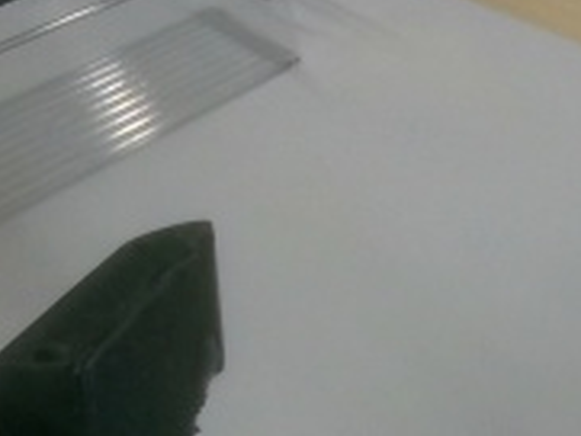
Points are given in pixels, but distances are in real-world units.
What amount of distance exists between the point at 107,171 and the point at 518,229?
7.59 inches

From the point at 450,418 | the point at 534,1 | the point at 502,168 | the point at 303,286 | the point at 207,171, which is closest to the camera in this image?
the point at 450,418

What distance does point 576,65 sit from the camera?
34.9 centimetres

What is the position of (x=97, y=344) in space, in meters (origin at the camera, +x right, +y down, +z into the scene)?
(-0.018, 0.012, 0.070)

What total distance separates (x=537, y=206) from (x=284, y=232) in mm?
108

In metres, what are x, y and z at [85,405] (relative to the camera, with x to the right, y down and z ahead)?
(-0.018, 0.017, 0.068)

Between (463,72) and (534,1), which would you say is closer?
(463,72)

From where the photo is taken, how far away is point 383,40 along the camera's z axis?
395mm

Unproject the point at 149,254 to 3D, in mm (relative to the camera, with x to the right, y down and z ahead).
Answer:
(-16, 4, 88)

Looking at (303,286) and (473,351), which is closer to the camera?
(473,351)

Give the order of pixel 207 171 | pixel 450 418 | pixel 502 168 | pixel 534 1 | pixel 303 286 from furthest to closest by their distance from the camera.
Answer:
1. pixel 534 1
2. pixel 207 171
3. pixel 502 168
4. pixel 303 286
5. pixel 450 418

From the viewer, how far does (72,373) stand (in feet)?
0.219

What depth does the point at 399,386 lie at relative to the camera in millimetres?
237

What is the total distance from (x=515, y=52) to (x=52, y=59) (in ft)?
0.746

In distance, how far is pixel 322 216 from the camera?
0.988 feet

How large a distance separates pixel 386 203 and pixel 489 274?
59mm

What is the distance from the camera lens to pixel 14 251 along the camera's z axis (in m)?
0.320

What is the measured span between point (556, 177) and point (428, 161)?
0.058 metres

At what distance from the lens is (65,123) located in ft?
1.235

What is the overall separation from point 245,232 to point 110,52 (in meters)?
0.106

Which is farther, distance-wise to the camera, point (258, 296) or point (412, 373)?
point (258, 296)

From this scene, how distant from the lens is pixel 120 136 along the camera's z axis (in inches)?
14.29

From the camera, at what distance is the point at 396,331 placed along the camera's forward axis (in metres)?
0.252
